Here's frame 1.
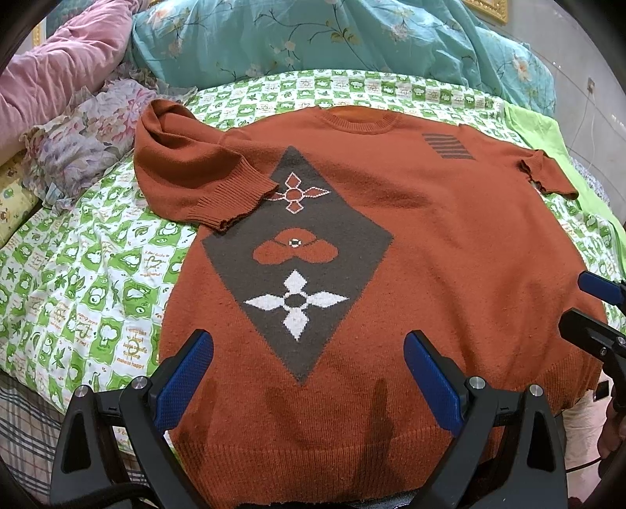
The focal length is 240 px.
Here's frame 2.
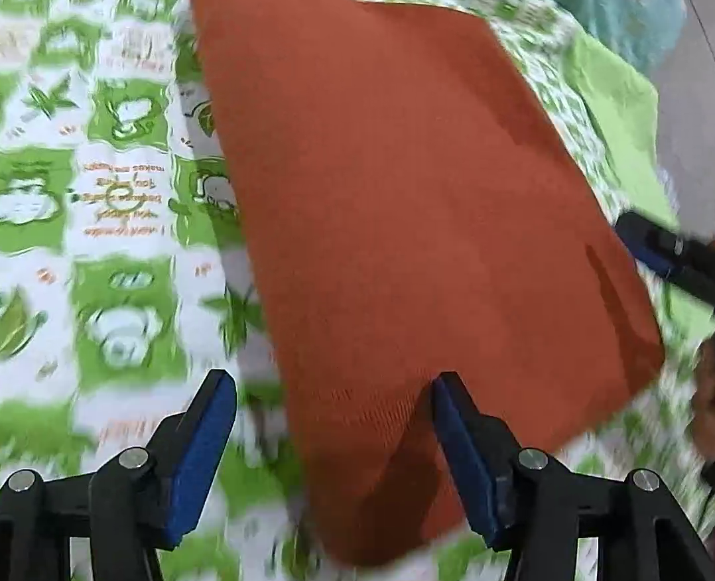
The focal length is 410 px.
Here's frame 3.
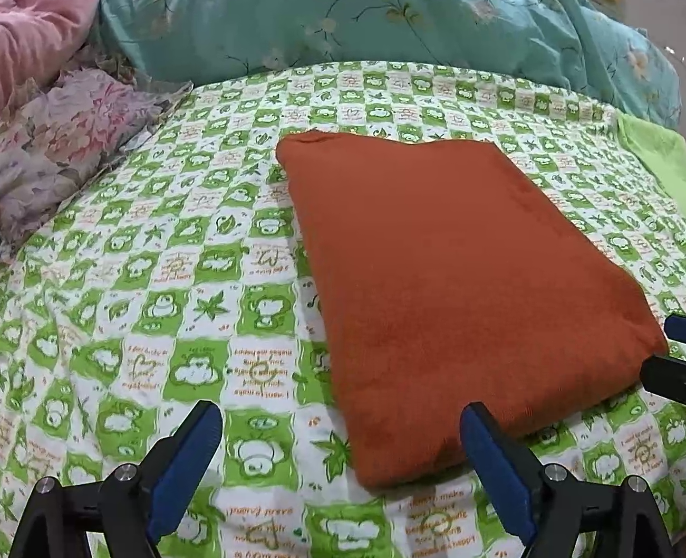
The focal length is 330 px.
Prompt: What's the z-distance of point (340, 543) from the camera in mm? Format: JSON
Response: {"answer_mm": 103}

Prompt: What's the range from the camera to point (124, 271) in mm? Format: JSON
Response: {"answer_mm": 238}

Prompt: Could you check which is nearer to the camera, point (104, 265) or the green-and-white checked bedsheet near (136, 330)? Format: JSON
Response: {"answer": "green-and-white checked bedsheet near (136, 330)"}

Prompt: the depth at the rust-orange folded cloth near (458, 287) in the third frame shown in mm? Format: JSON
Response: {"answer_mm": 179}

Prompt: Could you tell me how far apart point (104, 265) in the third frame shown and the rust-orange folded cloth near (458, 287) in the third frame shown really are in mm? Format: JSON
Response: {"answer_mm": 294}

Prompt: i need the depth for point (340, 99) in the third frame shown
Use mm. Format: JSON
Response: {"answer_mm": 443}

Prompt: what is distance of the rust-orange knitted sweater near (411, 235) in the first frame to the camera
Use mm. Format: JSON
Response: {"answer_mm": 213}

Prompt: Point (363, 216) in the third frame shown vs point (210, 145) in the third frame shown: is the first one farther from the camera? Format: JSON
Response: {"answer": false}

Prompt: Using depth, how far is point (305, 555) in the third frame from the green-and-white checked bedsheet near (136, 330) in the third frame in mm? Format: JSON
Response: {"answer_mm": 178}

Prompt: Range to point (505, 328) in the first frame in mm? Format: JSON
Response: {"answer_mm": 142}

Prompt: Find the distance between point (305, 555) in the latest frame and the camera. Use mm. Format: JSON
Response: {"answer_mm": 102}

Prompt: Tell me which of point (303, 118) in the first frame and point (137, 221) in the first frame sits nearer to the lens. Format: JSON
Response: {"answer": "point (137, 221) in the first frame"}

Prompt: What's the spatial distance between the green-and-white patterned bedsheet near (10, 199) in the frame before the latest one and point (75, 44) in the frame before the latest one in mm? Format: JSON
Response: {"answer_mm": 94}

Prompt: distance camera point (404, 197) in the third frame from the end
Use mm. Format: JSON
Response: {"answer_mm": 242}

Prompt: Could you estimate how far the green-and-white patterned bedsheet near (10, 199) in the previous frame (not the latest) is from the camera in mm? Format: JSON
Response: {"answer_mm": 116}

